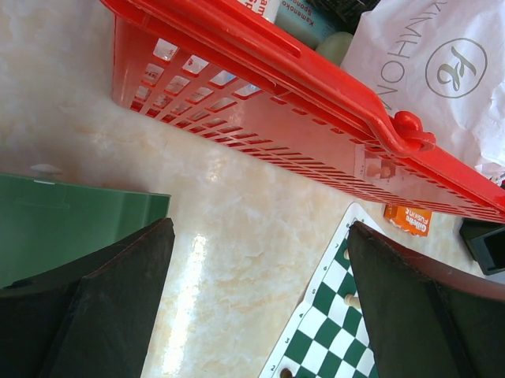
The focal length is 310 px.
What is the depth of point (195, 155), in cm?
33.9
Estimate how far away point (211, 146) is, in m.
0.35
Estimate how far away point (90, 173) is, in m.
0.29
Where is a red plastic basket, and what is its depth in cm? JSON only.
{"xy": [281, 125], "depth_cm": 20.9}
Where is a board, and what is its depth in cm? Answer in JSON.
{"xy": [323, 342], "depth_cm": 43.8}
